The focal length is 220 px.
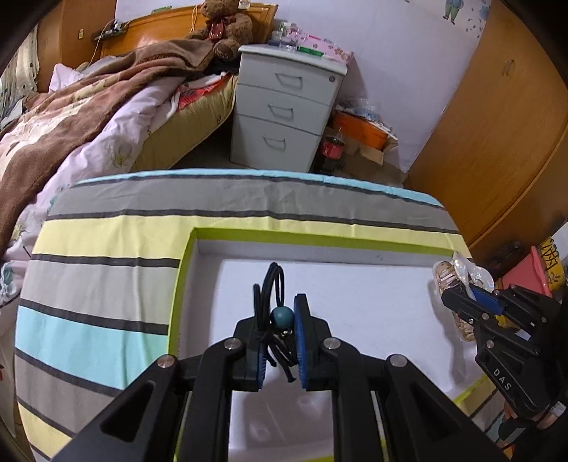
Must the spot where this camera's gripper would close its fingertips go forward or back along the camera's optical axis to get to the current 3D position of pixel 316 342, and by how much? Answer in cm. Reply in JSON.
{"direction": "back", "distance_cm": 5.4}

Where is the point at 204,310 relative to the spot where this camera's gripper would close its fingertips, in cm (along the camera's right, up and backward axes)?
(-5.3, -1.1, -1.0)

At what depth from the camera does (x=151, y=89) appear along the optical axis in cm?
42.0

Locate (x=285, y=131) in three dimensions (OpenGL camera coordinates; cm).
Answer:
(2.1, 46.9, -82.3)

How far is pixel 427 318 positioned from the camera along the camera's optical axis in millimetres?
173

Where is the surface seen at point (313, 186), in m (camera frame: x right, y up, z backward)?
(0.037, 0.066, -0.239)

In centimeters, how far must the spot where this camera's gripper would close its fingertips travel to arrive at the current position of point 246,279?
4.0

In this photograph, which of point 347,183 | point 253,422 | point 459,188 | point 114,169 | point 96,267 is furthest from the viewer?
point 459,188

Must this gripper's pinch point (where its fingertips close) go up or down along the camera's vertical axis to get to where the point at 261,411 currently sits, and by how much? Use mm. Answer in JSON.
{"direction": "down", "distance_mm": 72}

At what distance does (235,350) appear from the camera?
0.070 m

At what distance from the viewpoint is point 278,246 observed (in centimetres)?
16.3

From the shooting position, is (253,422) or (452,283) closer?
(253,422)

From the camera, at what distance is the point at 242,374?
6.3 centimetres

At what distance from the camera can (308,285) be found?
0.169 meters

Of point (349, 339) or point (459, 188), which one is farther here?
point (459, 188)

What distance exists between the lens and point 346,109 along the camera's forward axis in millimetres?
951

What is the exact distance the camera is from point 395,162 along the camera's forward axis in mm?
1210

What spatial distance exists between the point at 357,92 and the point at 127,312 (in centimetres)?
131.7

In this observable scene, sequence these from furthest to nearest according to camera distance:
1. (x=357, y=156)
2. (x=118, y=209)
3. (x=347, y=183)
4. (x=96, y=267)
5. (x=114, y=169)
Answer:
(x=357, y=156), (x=114, y=169), (x=347, y=183), (x=118, y=209), (x=96, y=267)

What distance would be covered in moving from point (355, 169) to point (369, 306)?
107.9 cm

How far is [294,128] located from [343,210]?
2.358 ft

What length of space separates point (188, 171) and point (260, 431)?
0.808 ft

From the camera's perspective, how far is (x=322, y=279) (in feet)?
0.571

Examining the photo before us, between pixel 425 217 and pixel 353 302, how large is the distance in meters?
0.202

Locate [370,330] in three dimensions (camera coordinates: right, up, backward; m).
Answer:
(0.073, -0.070, -0.157)

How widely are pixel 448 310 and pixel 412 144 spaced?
129.1 centimetres

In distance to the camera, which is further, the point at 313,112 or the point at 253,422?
the point at 313,112
